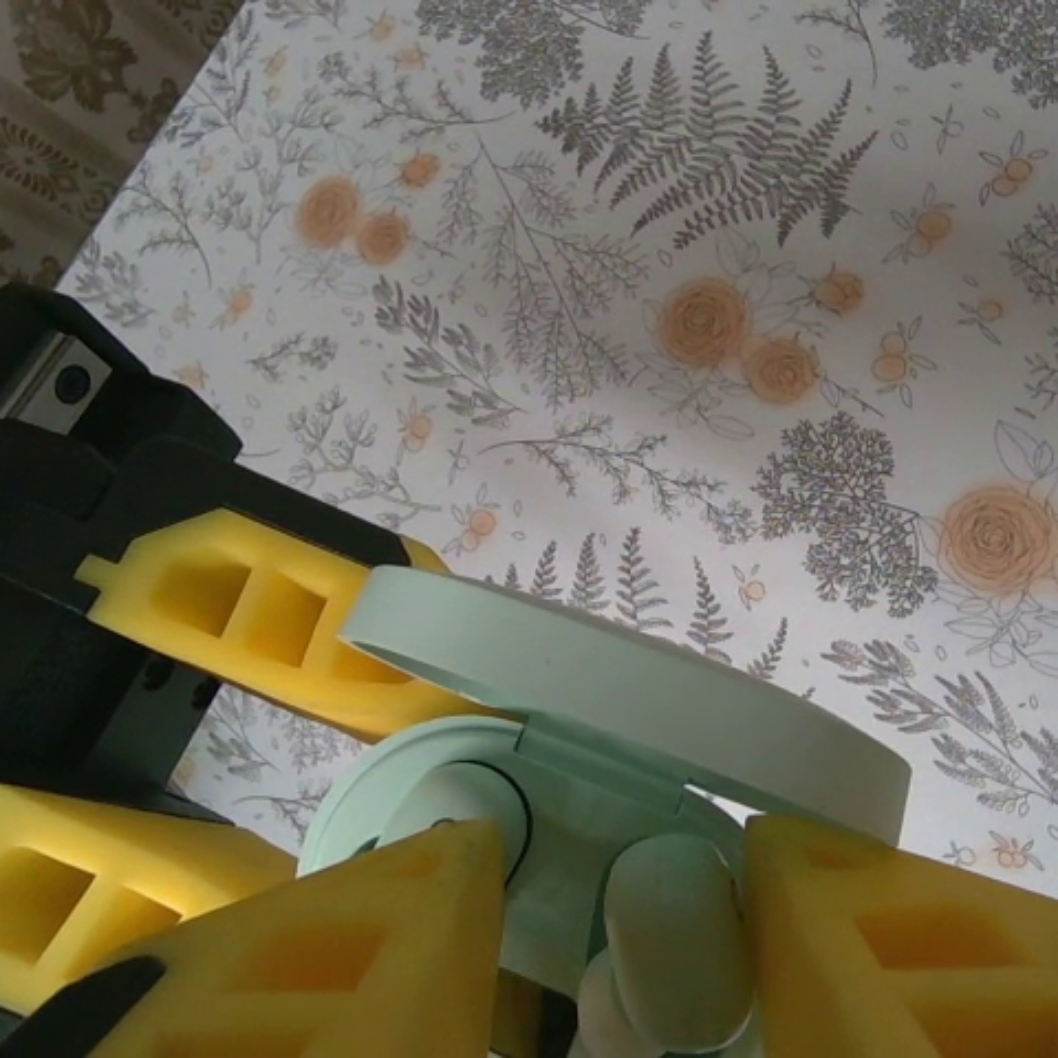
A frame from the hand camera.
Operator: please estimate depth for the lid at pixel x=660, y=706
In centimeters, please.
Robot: 8.1 cm.
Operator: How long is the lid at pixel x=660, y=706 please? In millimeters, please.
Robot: 61 mm.
